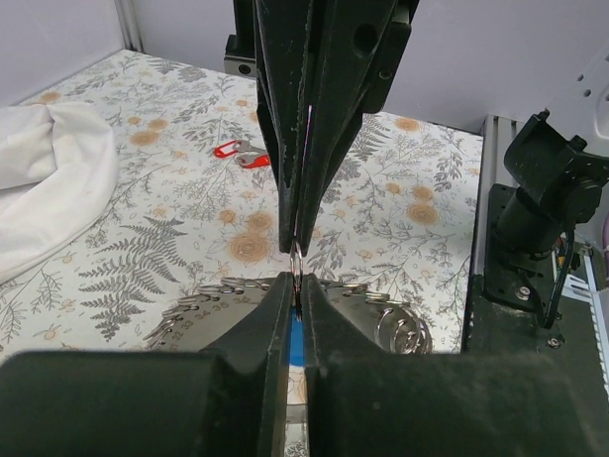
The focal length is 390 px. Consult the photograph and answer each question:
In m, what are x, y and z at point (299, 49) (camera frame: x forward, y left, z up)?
(0.125, 0.002, 0.058)

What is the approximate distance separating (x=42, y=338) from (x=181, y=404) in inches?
15.15

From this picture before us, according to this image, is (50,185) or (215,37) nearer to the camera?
(50,185)

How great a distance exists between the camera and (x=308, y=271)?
1.341 feet

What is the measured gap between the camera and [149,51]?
0.830 metres

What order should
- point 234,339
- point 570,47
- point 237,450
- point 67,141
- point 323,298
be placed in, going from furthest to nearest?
1. point 570,47
2. point 67,141
3. point 323,298
4. point 234,339
5. point 237,450

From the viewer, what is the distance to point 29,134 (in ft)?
1.454

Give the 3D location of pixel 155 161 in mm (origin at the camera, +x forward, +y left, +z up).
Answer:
(525, 202, 92)

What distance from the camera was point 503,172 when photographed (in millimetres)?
559

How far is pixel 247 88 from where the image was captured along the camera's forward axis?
2.258 ft

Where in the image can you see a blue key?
(297, 341)

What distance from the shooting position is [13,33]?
0.602m

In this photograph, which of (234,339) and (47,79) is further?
(47,79)

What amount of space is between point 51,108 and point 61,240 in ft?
0.570

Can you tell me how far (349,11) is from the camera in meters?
0.118

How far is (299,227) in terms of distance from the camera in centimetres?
14.7

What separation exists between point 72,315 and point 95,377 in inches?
15.02

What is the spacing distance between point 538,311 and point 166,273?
376 millimetres
